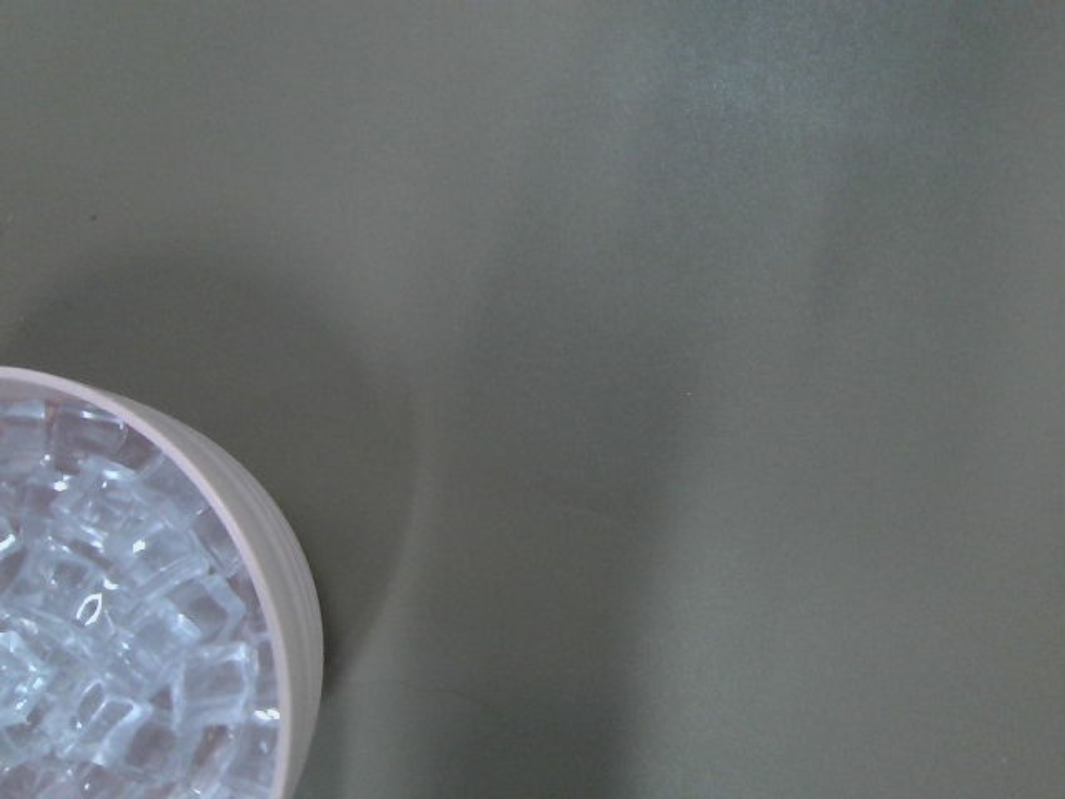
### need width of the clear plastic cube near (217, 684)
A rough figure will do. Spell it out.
three centimetres

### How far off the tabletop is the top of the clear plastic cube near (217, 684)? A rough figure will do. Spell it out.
six centimetres

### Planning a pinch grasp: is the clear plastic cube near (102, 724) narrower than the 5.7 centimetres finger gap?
yes

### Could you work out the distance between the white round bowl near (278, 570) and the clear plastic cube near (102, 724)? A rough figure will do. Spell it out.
ten centimetres

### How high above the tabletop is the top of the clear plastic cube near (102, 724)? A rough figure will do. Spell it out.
six centimetres

